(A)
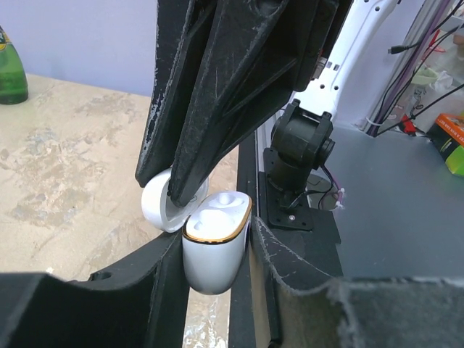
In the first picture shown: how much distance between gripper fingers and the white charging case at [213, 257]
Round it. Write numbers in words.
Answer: two inches
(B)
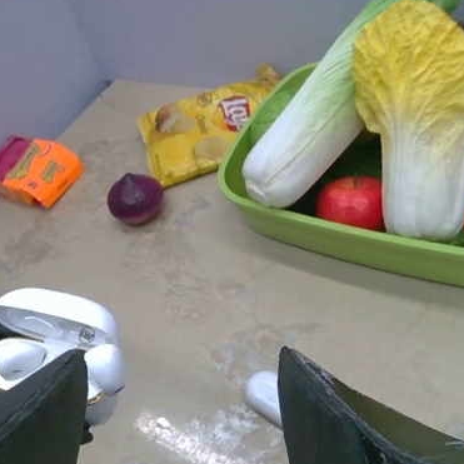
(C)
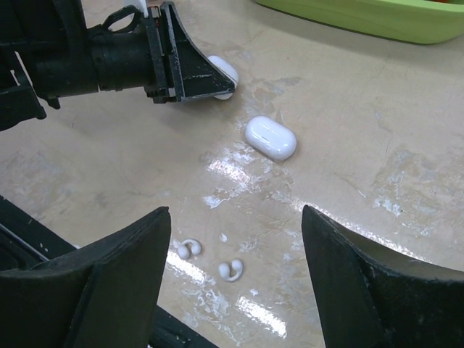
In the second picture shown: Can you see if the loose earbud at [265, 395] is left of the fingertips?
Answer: no
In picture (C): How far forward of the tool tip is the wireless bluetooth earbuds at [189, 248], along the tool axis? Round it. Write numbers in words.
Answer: three inches
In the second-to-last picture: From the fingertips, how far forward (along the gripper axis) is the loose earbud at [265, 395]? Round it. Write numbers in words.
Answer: six inches
